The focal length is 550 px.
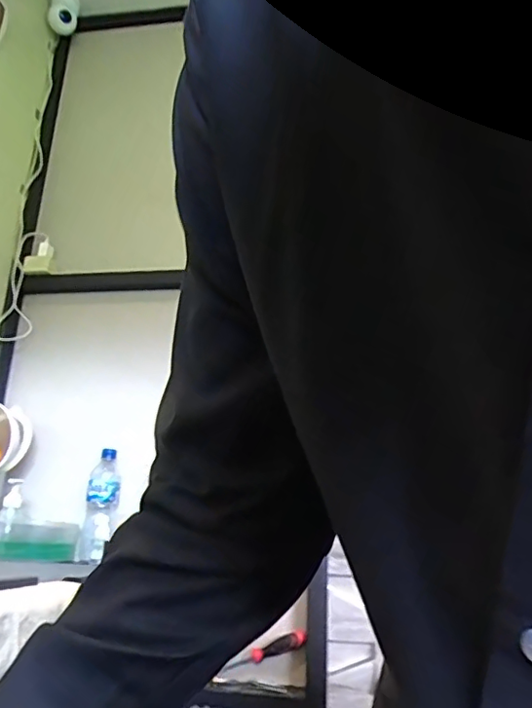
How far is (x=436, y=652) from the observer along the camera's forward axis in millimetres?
191

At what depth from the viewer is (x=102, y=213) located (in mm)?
1511

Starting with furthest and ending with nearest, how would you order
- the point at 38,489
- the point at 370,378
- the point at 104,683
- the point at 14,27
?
the point at 14,27 > the point at 38,489 > the point at 104,683 > the point at 370,378

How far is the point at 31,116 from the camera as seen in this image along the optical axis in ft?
4.577

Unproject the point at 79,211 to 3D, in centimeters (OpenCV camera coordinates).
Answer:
(-49.5, -37.7, 146.4)

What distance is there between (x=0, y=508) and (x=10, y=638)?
70.3cm

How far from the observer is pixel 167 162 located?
168.0 cm

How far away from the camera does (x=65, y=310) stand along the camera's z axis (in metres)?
1.363

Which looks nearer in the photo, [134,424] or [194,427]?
[194,427]

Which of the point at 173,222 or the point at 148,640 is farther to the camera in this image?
the point at 173,222

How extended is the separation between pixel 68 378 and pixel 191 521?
109.5 centimetres

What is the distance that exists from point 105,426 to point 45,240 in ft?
1.625

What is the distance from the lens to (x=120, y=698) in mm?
288

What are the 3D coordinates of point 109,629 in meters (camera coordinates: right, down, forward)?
(-0.086, 0.151, 0.299)

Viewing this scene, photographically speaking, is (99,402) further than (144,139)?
No

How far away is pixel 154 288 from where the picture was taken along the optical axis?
5.181ft

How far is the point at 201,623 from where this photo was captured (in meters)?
0.290

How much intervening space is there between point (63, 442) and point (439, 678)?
1219 mm

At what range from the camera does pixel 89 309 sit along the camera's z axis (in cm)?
140.8

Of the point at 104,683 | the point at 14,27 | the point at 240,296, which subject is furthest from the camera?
the point at 14,27

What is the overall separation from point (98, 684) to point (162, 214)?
1496 mm

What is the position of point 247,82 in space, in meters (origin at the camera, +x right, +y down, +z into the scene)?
(-0.008, -0.114, 0.234)

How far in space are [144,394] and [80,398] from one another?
213mm
